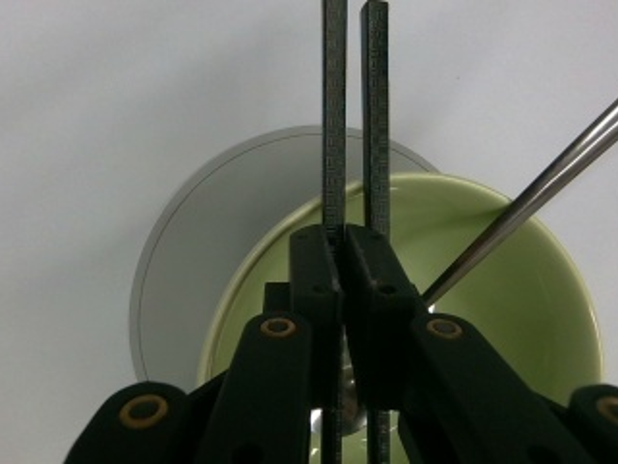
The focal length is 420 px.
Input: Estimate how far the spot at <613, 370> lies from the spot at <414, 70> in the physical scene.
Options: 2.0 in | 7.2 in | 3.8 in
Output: 7.2 in
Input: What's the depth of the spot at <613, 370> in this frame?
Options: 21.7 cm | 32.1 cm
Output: 21.7 cm
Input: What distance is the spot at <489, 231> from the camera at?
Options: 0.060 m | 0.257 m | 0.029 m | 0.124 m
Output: 0.124 m
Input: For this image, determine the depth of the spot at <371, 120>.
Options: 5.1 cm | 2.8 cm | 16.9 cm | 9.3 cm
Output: 9.3 cm
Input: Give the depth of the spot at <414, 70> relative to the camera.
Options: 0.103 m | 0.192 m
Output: 0.192 m
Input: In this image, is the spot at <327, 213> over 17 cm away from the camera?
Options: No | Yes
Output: No
